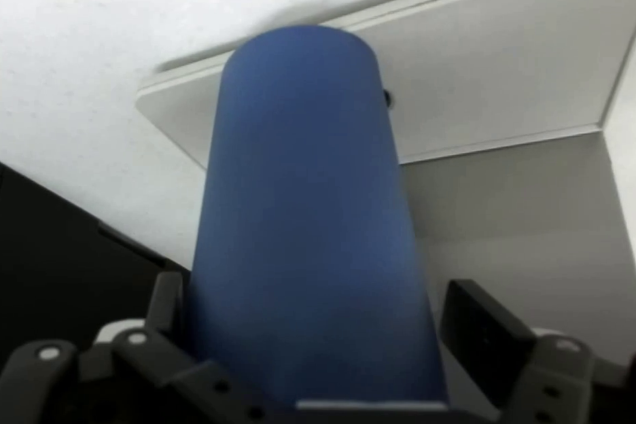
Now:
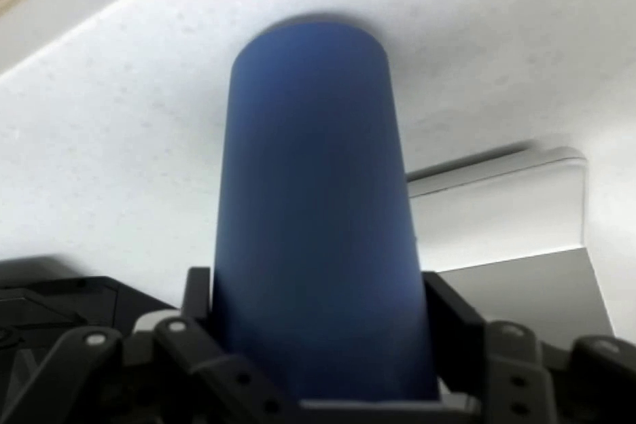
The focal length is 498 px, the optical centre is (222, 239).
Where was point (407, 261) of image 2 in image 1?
moved
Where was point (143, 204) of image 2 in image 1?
[9, 21]
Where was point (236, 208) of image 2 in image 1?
moved
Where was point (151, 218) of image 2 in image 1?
[28, 51]
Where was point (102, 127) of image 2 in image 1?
out of view
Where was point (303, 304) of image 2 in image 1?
moved
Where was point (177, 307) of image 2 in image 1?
[87, 210]
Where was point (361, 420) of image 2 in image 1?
on the gripper
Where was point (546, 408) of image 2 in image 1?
on the gripper
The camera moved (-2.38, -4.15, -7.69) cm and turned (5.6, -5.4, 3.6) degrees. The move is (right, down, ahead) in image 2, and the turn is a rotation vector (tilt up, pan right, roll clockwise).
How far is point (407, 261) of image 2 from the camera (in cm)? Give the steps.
Match in image 1: it moved, so can't triangulate
Depth by eye ≈ 13.4 cm
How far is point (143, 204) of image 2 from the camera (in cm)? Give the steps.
Match in image 1: (9, 21)
Lens distortion: small
Corrected for the turn = (9, 21) rotated by (-5.6, 5.4, -3.6) degrees = (58, 94)
Disparity in y = 94 − 204 = -110 px
Pixels from centre = 94 − 239 = -145 px
Depth = (focal length × move down − pixels from centre × move ahead) / disparity = (498 × (-4.15) − (-145) × (-7.69)) / (-110) = (-2066.7 − 1115.05) / (-110) = -3181.75 / (-110) = 28.9 cm
